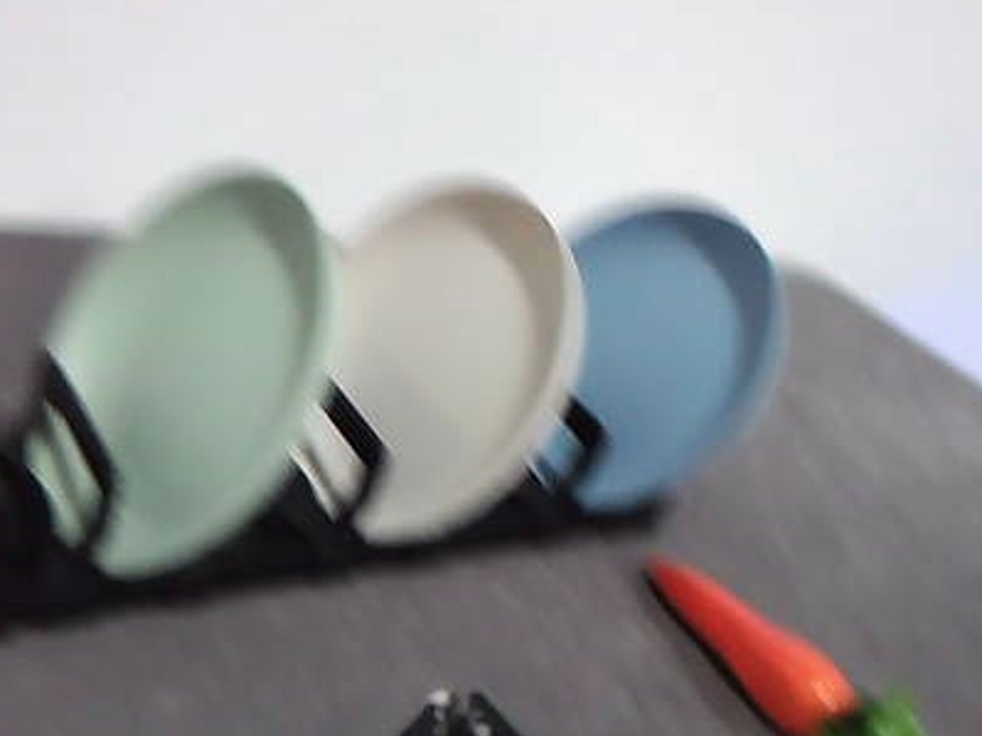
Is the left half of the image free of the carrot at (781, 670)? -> yes
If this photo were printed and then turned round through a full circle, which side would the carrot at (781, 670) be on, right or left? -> right
